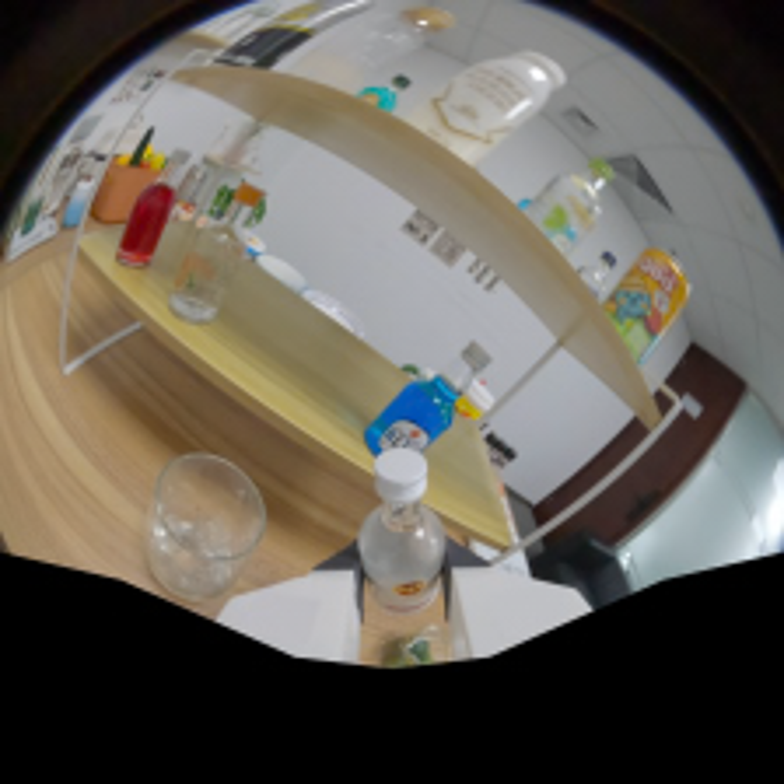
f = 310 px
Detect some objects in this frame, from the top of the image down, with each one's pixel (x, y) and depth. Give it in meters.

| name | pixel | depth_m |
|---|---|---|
| wooden shelf | [372, 141] | 0.130 |
| clear glass bottle | [565, 208] | 0.128 |
| clear glass bottle | [215, 253] | 0.146 |
| clear glass bottle | [596, 274] | 0.237 |
| wooden shelf | [267, 348] | 0.213 |
| blue bottle | [421, 411] | 0.189 |
| clear drinking glass | [204, 519] | 0.182 |

